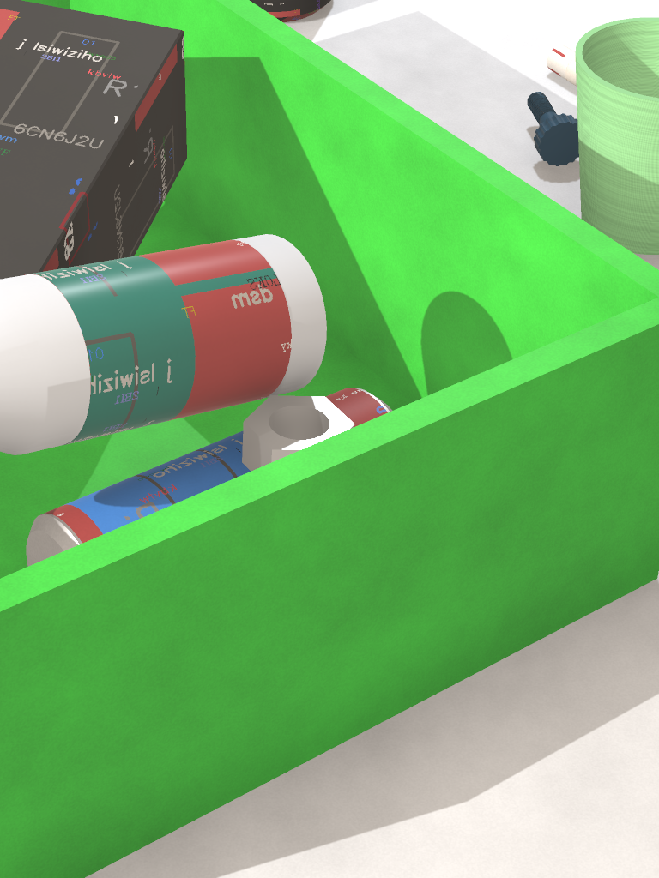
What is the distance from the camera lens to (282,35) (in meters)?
0.774

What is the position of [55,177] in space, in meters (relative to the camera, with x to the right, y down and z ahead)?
(-0.096, -0.092, 0.691)

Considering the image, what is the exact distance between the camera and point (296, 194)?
2.621 ft

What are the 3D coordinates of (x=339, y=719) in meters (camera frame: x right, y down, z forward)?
(0.003, 0.090, 0.633)

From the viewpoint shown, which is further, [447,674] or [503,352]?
[503,352]

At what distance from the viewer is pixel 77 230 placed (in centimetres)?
68.4

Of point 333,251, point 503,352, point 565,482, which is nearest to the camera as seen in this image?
point 565,482

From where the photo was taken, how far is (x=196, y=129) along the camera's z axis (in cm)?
84.7

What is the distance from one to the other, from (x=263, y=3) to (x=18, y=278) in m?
0.464

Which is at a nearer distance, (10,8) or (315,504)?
(315,504)

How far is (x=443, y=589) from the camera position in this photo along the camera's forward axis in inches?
24.81

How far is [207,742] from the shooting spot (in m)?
0.596

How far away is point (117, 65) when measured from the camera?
2.426 ft

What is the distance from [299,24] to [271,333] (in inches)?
17.54

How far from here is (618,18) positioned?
106.7cm

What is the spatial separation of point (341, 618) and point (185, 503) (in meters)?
0.081

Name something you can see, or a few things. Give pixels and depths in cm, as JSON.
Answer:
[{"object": "bolt", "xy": [553, 132], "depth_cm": 92.7}]

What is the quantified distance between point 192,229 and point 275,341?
0.245m
